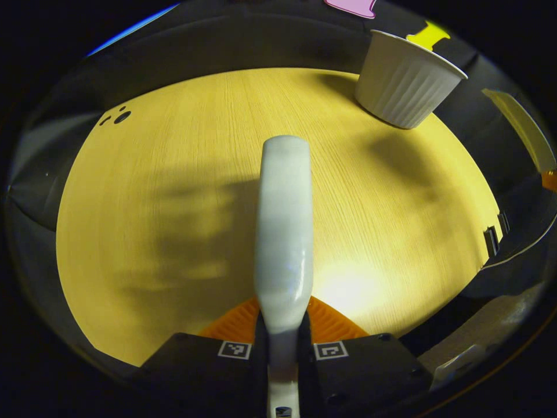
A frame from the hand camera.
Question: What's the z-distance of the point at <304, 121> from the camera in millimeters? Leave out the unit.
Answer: 246

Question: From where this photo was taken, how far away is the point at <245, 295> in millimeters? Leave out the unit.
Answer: 159

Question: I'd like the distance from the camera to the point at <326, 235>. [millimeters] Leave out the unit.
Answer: 186

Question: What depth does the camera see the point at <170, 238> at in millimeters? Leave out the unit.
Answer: 173

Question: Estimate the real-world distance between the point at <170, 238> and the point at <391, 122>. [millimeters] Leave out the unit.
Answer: 407

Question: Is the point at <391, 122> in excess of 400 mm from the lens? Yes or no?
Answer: no

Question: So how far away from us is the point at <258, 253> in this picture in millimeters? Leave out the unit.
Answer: 99

